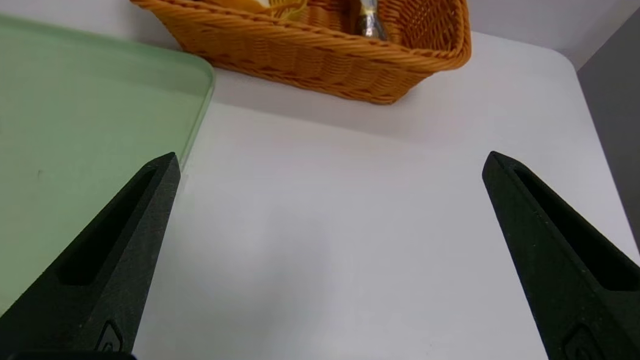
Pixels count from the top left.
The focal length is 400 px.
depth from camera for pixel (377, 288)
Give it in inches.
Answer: 11.8 in.
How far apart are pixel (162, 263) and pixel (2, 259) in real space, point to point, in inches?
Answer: 4.2 in.
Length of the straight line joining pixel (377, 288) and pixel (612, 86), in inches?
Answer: 21.1 in.
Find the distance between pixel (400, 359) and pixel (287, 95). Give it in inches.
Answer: 10.0 in.
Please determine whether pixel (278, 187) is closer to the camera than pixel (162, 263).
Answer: No.
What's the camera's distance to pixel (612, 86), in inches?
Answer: 23.7 in.
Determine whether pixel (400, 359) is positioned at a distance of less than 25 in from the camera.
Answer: Yes.
